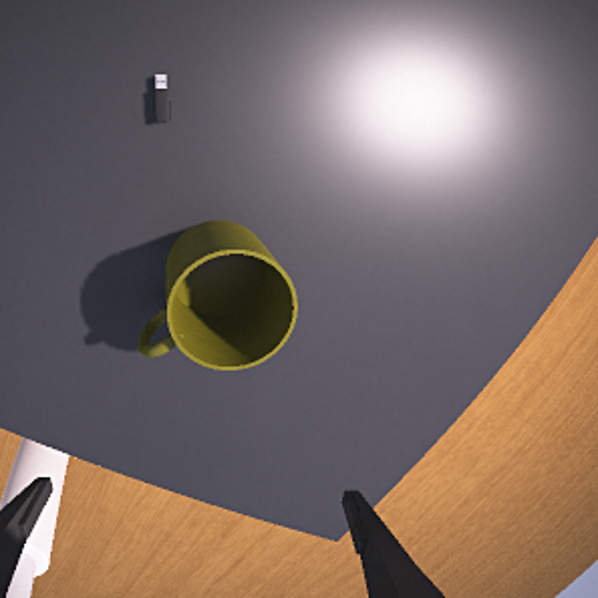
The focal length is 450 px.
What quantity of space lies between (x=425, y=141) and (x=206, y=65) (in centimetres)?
20.2

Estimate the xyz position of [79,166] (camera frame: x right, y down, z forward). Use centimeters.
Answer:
(-16.9, -11.5, 32.1)

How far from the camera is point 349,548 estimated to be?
5.798 feet

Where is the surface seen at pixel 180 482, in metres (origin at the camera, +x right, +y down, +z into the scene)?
(-0.134, 0.207, 0.464)

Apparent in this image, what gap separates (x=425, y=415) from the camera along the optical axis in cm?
52.3

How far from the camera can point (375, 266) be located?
1.404ft

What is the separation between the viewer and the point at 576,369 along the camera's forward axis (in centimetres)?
170.8

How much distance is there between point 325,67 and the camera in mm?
347

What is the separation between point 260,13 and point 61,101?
171 mm

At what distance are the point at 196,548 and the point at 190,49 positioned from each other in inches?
67.67

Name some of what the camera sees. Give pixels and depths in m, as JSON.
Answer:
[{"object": "plug", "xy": [162, 97], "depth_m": 0.311}, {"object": "mug", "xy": [224, 299], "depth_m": 0.395}]

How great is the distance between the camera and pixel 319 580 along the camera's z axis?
71.82 inches

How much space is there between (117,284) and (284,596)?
6.730ft

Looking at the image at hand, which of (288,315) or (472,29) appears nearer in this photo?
(288,315)

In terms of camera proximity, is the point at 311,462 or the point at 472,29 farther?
the point at 311,462

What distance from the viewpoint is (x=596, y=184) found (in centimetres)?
46.4

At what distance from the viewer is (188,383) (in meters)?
0.420
